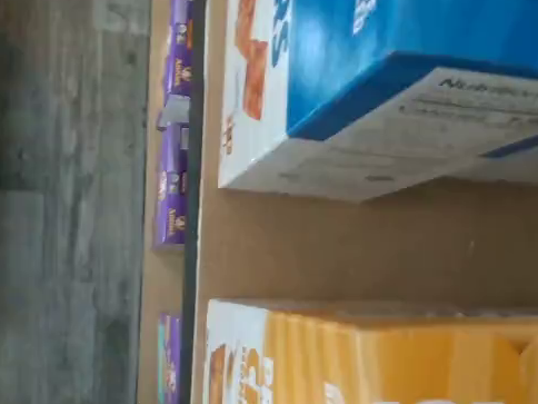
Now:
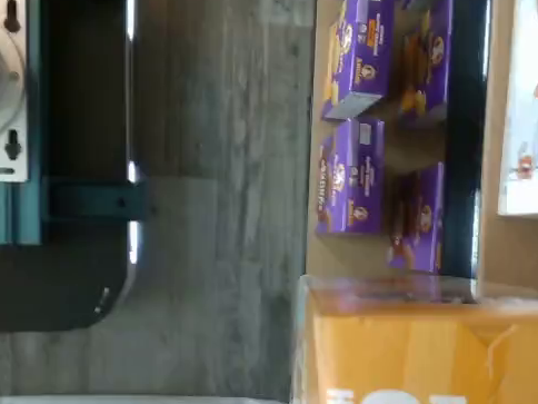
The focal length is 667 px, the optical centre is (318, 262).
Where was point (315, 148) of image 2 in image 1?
[150, 159]
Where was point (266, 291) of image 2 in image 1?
[101, 312]
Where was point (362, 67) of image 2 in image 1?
[183, 69]
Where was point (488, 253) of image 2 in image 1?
[206, 231]
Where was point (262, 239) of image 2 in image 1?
[96, 257]
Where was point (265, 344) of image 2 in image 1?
[99, 372]
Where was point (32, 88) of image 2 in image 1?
out of view
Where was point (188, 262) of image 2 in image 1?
[9, 282]
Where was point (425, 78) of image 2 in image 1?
hidden
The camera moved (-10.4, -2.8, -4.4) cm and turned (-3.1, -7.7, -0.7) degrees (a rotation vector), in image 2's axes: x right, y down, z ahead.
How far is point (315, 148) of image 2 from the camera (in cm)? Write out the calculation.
Match in image 1: (150, 159)
Lens distortion: small
Without the rotation = (150, 159) rotated by (3.1, 7.7, 0.7) degrees = (243, 123)
Shift in x = 243 − 315 = -72 px
Pixels from centre = 243 − 318 = -75 px
Depth = (focal length × move right − pixels from centre × move ahead) ÷ shift = (667 × (-10.4) − (-75) × (-4.4)) ÷ (-72) = (-6936.8 − 330) ÷ (-72) = -7266.8 ÷ (-72) = 100.9 cm
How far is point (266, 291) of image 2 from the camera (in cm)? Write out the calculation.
Match in image 1: (101, 312)
Lens distortion: small
Without the rotation = (101, 312) rotated by (3.1, 7.7, 0.7) degrees = (197, 273)
Shift in x = 197 − 266 = -69 px
Pixels from centre = 197 − 318 = -121 px
Depth = (focal length × move right − pixels from centre × move ahead) ÷ shift = (667 × (-10.4) − (-121) × (-4.4)) ÷ (-69) = (-6936.8 − 532.4) ÷ (-69) = -7469.2 ÷ (-69) = 108.2 cm
